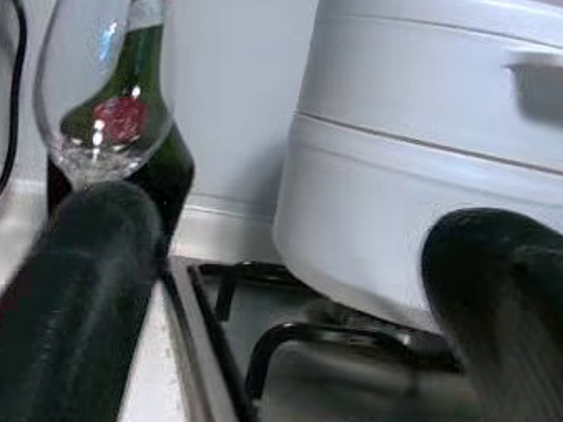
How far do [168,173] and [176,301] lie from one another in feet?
0.274

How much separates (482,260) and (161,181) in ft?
1.183

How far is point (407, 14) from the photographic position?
0.334 m

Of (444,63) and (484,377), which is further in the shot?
(444,63)

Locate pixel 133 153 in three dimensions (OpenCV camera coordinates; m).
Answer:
(-0.086, -0.033, 0.377)

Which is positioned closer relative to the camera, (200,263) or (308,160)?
(308,160)

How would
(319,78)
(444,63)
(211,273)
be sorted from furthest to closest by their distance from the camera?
1. (211,273)
2. (319,78)
3. (444,63)

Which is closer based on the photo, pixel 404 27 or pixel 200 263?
pixel 404 27

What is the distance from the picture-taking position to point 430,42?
327 millimetres

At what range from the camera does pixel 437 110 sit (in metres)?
0.328

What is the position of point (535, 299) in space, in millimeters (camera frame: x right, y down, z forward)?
(28, 10, 75)

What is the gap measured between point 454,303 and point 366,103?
0.262 metres

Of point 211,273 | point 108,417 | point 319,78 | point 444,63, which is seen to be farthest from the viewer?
point 211,273

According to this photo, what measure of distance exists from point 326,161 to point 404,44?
74 mm

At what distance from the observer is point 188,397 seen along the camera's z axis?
0.326 m

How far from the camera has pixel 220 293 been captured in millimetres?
418

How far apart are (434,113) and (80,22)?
18.5 centimetres

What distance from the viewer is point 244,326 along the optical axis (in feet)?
1.312

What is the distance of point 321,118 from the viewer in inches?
14.61

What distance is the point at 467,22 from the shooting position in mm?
322

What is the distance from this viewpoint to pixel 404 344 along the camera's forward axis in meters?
0.377

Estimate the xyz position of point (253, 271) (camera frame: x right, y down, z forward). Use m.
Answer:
(-0.021, 0.042, 0.467)

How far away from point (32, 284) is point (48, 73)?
300mm
